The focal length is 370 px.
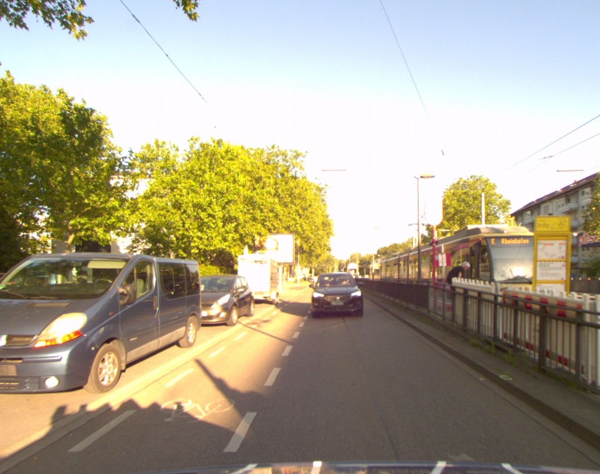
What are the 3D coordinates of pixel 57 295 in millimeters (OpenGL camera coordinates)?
(-4032, -999, -6260)

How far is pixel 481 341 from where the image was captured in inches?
257

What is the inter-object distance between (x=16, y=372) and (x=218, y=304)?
22.4ft

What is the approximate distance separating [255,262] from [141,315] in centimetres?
1267

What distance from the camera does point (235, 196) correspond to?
124ft

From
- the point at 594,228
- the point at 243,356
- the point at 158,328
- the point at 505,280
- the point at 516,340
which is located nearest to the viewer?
the point at 516,340

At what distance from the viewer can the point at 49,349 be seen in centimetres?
435

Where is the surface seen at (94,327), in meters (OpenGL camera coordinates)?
(-2.61, -1.17, -4.71)

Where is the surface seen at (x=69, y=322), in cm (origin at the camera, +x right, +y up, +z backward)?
(-282, -106, -456)

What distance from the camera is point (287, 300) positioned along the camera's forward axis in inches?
916

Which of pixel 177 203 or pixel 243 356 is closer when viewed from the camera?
pixel 243 356

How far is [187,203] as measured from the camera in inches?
1128

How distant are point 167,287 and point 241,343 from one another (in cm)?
272

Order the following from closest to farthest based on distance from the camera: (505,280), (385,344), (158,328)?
(158,328), (385,344), (505,280)

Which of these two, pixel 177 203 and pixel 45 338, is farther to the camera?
pixel 177 203

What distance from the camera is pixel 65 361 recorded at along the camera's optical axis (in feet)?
13.9

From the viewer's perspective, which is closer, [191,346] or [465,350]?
[465,350]

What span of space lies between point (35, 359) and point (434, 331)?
26.6 feet

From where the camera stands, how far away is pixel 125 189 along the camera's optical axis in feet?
48.1

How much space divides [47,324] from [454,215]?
194 ft

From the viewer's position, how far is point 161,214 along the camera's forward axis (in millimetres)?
29135

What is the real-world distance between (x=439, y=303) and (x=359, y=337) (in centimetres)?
225

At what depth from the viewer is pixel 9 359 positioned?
424 cm
